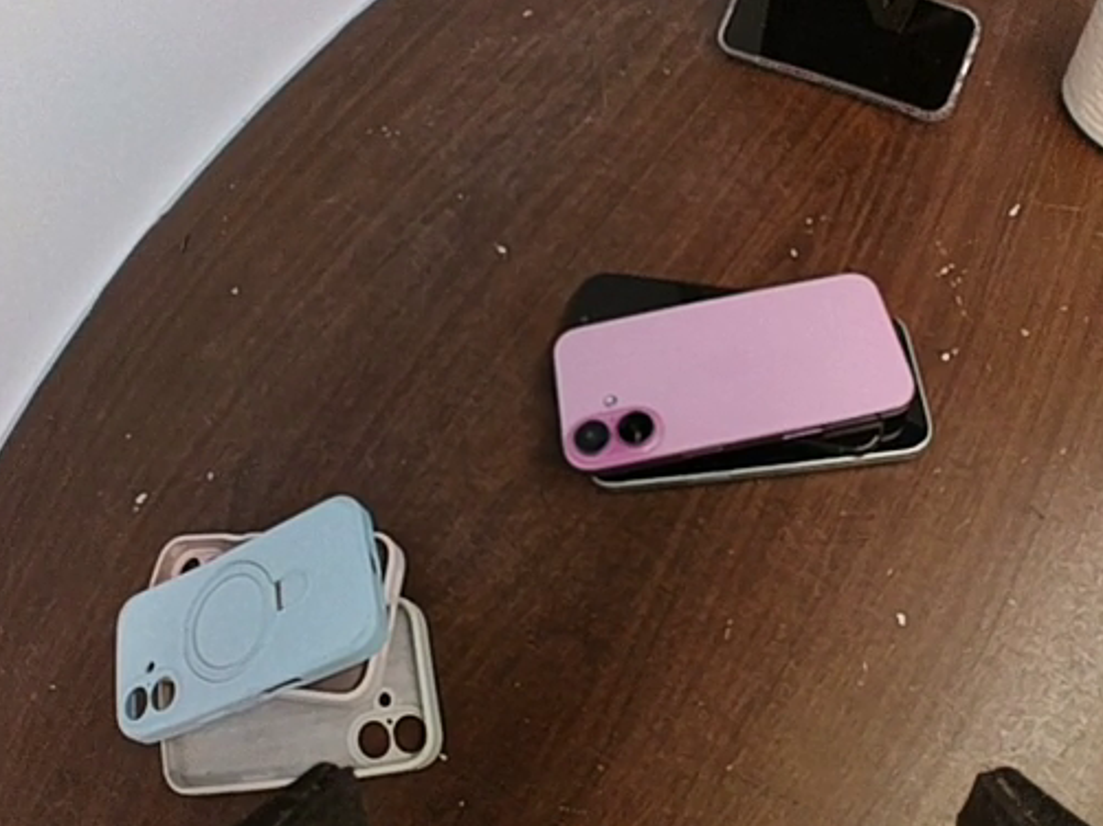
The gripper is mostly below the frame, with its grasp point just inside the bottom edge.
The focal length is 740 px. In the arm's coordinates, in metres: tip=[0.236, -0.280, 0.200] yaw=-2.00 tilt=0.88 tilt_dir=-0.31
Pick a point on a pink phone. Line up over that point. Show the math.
Pink phone: pixel (796, 359)
Where the gripper would land: (734, 786)
Error right in the image ≈ 0.031 m
Error up in the image ≈ 0.167 m
Image right, in the arm's axes = (cos(yaw), sin(yaw)) = (cos(-2.00), sin(-2.00)) = (-0.416, -0.909)
Image up, in the arm's axes = (-sin(yaw), cos(yaw)) = (0.909, -0.416)
Move = error right · image right + error up · image up = 0.031 · (-0.416, -0.909) + 0.167 · (0.909, -0.416) = (0.139, -0.098) m
New position = tip + move = (0.236, -0.280) + (0.139, -0.098) = (0.375, -0.378) m
Length of the move = √(0.139² + (-0.098)²) = 0.170 m
Lined up to begin with (within 0.02 m)? 0.170 ≥ 0.02, so no
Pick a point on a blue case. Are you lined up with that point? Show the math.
Blue case: pixel (288, 611)
Where the gripper would land: (734, 786)
Error right in the image ≈ -0.176 m
Error up in the image ≈ 0.059 m
Image right, in the arm's axes = (cos(yaw), sin(yaw)) = (cos(-2.00), sin(-2.00)) = (-0.416, -0.909)
Image up, in the arm's axes = (-sin(yaw), cos(yaw)) = (0.909, -0.416)
Move = error right · image right + error up · image up = -0.176 · (-0.416, -0.909) + 0.059 · (0.909, -0.416) = (0.127, 0.135) m
New position = tip + move = (0.236, -0.280) + (0.127, 0.135) = (0.363, -0.145) m
Length of the move = √(0.127² + 0.135²) = 0.185 m
Lined up (within 0.02 m)? 0.185 ≥ 0.02, so no
